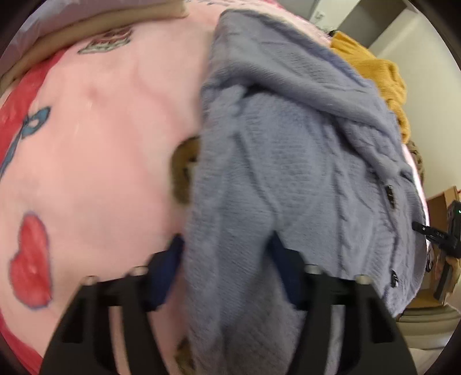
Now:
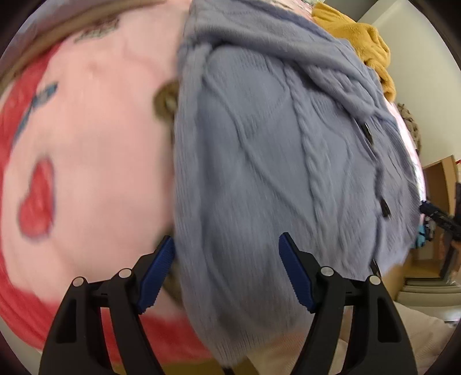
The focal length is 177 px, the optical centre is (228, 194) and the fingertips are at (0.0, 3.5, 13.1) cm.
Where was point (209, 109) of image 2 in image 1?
[240, 188]
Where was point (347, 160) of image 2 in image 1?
[372, 237]
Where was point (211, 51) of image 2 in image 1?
[242, 98]
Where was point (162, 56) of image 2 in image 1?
[180, 93]
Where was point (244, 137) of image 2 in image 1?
[282, 228]
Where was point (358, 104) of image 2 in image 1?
[388, 167]
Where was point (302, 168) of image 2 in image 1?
[335, 255]
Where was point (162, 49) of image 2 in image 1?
[180, 82]
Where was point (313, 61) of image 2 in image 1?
[352, 116]
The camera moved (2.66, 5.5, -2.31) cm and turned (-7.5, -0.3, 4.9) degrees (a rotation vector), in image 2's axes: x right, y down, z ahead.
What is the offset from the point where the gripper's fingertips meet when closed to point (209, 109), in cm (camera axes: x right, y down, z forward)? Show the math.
In image 1: (240, 188)
Lens distortion: too large to triangulate
Depth: about 13.6 cm
Right of the camera: about -1.6 cm
Down from the camera: about -7.1 cm
From the fingertips = (right, down, depth) - fingertips = (-1.6, -7.1, 13.6) - (0.0, 3.5, 13.1) = (-1.6, -10.6, 0.5) cm
Is that point where the fingertips would close? no
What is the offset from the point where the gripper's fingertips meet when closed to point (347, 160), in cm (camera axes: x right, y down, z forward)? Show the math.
In image 1: (372, 237)
Lens distortion: too large to triangulate
Depth: about 17.1 cm
Right of the camera: about 14.0 cm
Down from the camera: about -4.0 cm
From the fingertips = (right, down, depth) - fingertips = (14.0, -4.0, 17.1) - (0.0, 3.5, 13.1) = (14.0, -7.5, 4.0) cm
Is that point where the fingertips would close? no
